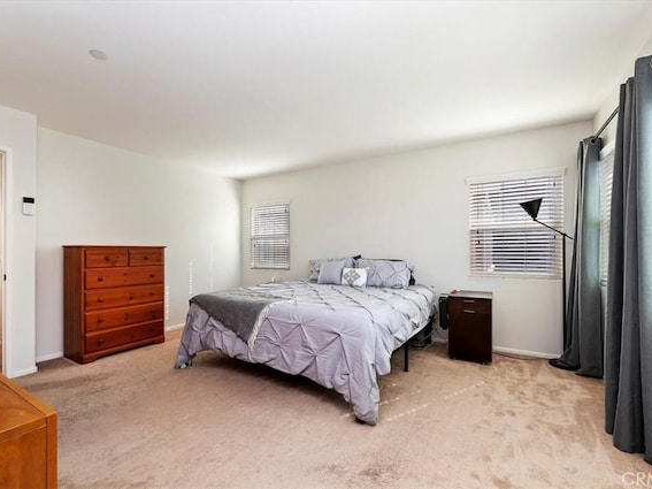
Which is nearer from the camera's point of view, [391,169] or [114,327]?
[114,327]

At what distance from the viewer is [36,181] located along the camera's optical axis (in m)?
3.32

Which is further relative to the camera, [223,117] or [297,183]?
[297,183]

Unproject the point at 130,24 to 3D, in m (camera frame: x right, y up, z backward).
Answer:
(-1.14, 1.28, -1.91)

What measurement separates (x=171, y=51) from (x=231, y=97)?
69 cm

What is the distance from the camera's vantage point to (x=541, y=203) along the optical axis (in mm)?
3552

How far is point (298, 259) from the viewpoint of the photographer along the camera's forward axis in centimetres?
539

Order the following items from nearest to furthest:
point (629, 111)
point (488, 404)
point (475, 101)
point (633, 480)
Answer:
point (633, 480)
point (629, 111)
point (488, 404)
point (475, 101)

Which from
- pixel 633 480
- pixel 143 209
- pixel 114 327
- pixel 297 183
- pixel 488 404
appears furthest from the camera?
pixel 297 183

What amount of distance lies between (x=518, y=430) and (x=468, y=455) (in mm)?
485

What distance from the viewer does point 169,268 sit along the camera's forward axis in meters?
4.77

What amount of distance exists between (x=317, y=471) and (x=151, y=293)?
10.4 feet

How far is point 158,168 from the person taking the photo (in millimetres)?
4625

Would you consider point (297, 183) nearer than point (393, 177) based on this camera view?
No

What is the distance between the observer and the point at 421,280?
14.2 ft

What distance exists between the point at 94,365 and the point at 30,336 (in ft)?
2.12

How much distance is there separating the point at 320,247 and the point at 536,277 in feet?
9.24

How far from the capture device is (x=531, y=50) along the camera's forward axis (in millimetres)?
2237

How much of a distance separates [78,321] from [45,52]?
2.55m

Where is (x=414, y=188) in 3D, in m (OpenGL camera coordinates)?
(1.15, 0.74, -4.37)

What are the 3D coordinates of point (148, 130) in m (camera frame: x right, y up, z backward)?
(-1.93, 1.24, -3.56)

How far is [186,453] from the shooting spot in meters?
1.89

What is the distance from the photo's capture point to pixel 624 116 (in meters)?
2.12
